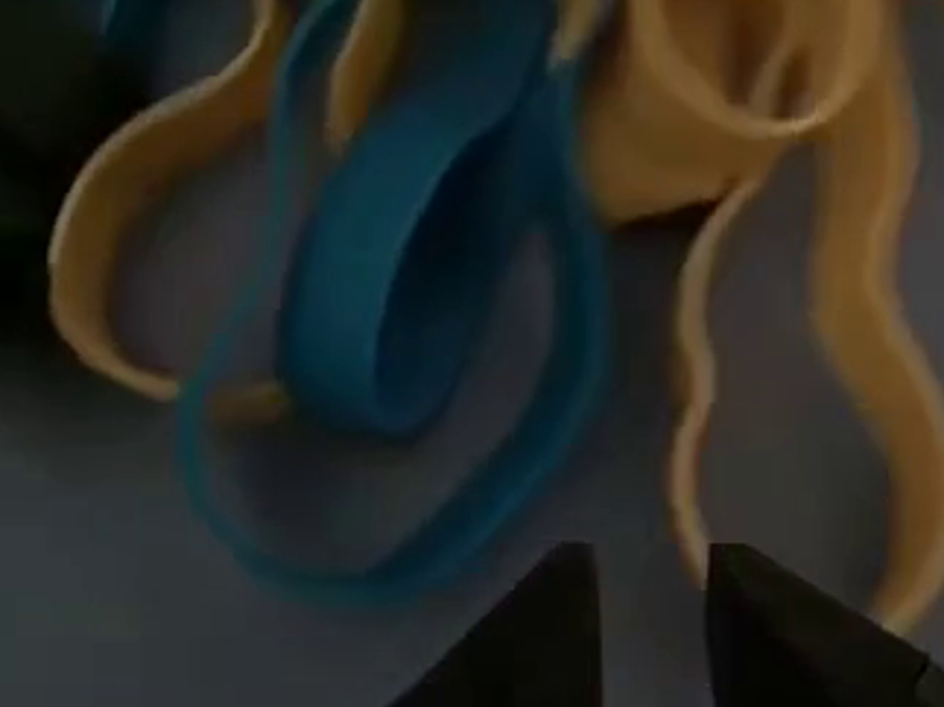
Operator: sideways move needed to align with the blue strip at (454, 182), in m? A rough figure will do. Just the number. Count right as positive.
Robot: -0.03
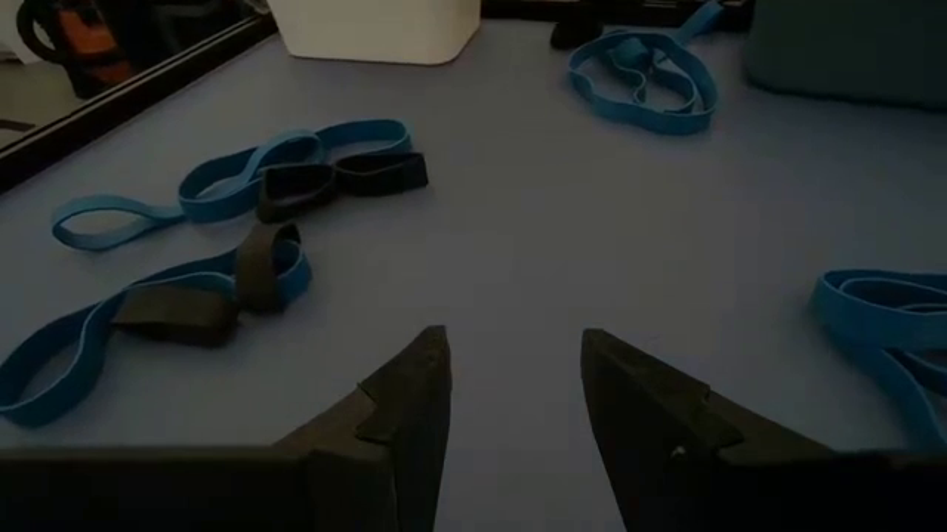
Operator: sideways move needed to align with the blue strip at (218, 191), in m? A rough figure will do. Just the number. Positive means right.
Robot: -0.18
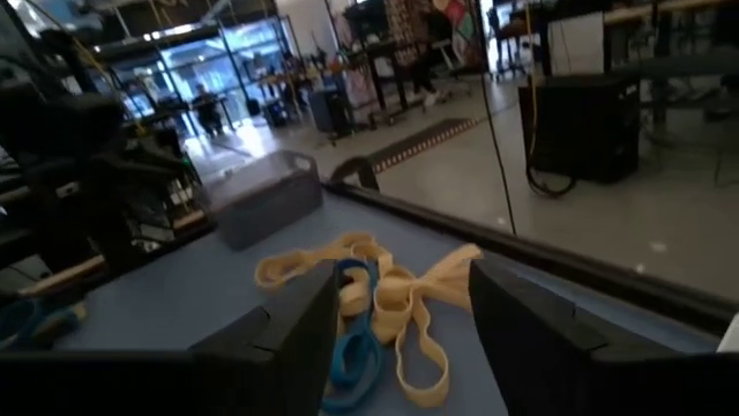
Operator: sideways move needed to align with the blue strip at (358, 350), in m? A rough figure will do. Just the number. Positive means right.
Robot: -0.02
